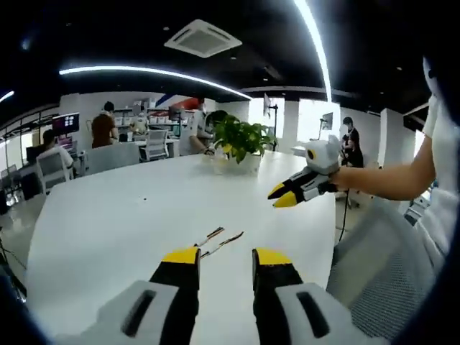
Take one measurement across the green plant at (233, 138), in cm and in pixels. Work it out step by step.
Actual size ≈ 30.7 cm
Endpoints: (215, 133), (265, 148)
Size in pixels = √((265 − 215)² + (148 − 133)²) = 52 px
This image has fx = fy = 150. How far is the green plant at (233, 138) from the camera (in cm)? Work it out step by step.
Depth = focal length × actual size / size in pixels = 150 × 30.7 / 52 = 88.6 cm
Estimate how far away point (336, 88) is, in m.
3.146
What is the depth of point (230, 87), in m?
5.085
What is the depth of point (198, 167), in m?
0.989
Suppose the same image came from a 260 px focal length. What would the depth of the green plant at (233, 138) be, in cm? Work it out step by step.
Depth = focal length × actual size / size in pixels = 260 × 30.7 / 52 = 153.5 cm
